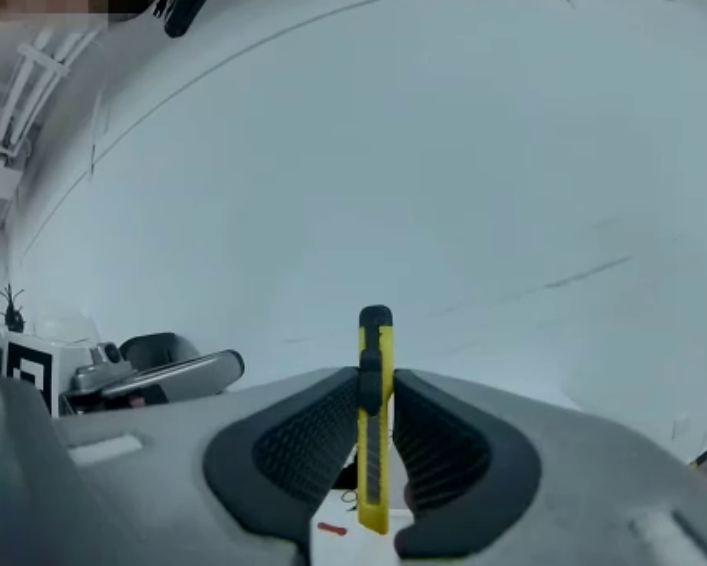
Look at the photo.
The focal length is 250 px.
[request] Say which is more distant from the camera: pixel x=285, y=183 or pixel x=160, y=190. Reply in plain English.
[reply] Pixel x=160, y=190 lies farther out.
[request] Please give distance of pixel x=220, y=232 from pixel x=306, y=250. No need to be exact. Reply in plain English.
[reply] Somewhere around 32 cm.
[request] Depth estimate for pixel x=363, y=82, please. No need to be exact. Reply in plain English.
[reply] Pixel x=363, y=82 sits about 58 cm away.
